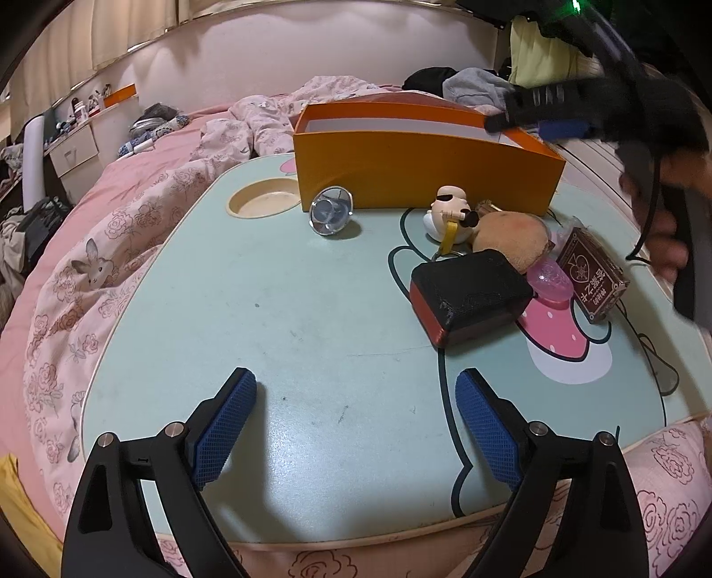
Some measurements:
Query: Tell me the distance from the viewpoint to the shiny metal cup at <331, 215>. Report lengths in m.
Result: 0.175 metres.
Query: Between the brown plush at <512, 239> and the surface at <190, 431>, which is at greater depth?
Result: The brown plush at <512, 239>.
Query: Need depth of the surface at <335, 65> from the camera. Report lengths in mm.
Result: 915 millimetres.
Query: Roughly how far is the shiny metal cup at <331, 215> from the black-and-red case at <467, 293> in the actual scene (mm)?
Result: 102 millimetres.
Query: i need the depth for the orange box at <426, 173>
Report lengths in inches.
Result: 7.1 inches.
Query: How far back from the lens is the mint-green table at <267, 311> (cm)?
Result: 14.7 centimetres.
